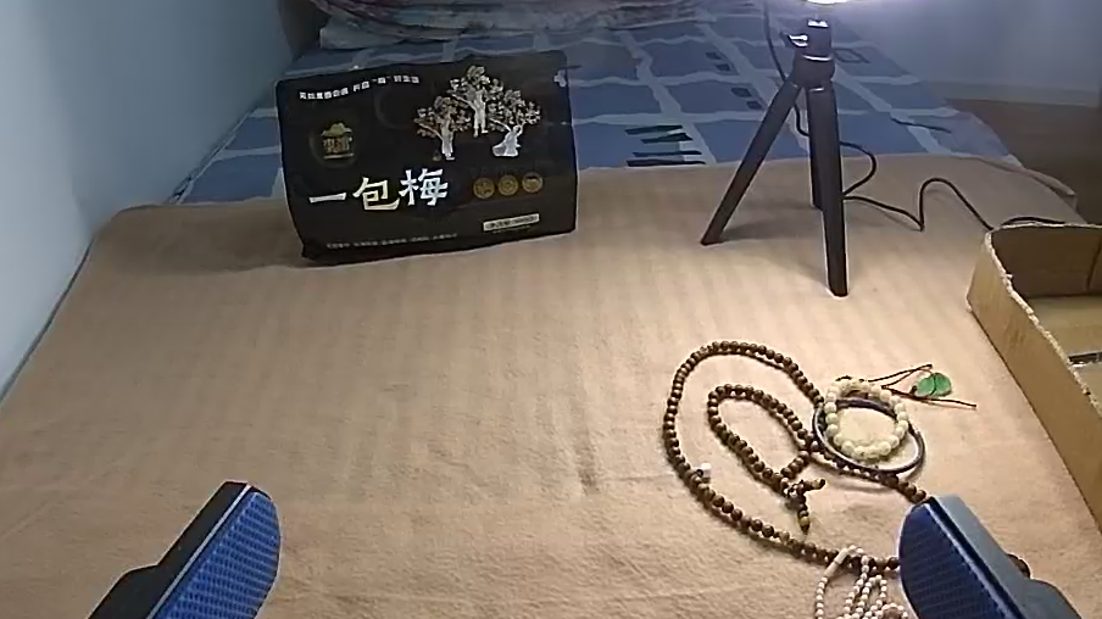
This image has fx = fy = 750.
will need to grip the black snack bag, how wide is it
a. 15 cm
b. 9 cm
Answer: a.
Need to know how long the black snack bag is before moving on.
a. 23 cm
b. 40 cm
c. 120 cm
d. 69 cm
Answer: a.
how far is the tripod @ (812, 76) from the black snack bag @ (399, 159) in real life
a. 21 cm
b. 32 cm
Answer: b.
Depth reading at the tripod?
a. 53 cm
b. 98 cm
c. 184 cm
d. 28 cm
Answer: a.
